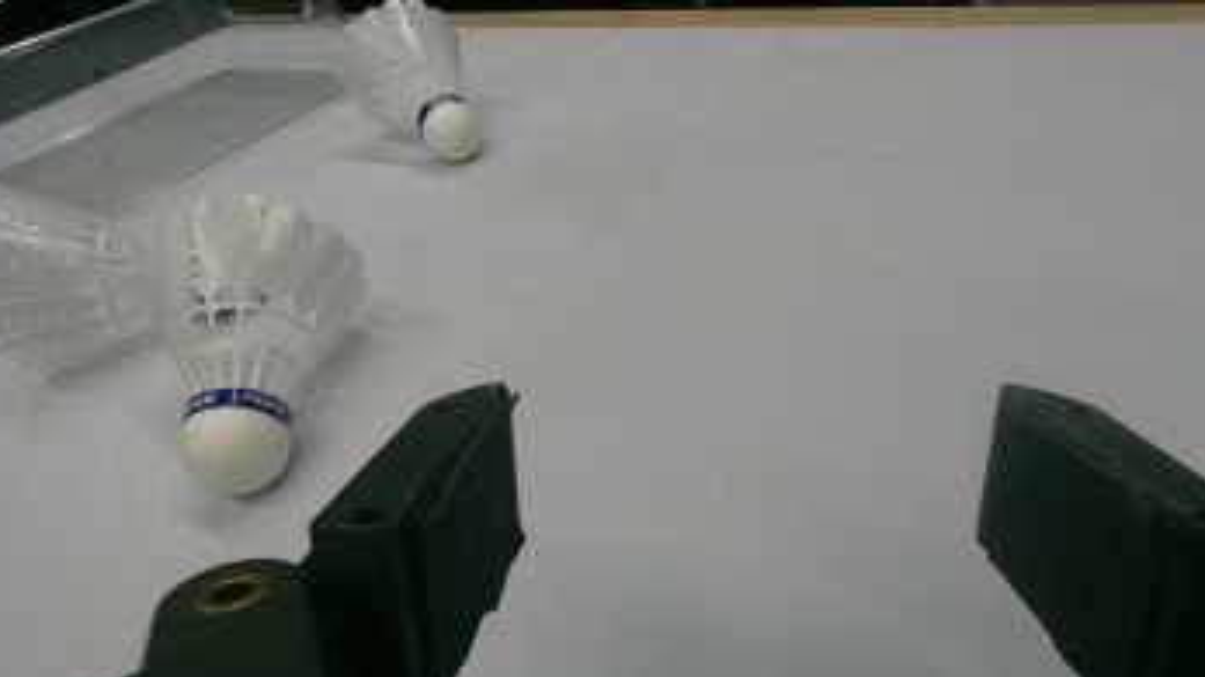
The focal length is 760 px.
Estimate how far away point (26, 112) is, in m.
0.533
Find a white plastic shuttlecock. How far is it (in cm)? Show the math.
Pixel: (401, 43)
Endpoints: (356, 97), (461, 72)
Size in pixels = sqrt((461 - 356)^2 + (97 - 72)^2) = 108 px
Real size ≈ 5.2 cm
Depth = focal length * real size / size in pixels = 760 * 5.2 / 108 = 36.6 cm
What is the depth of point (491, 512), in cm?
9.0
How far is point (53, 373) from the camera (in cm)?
25.8
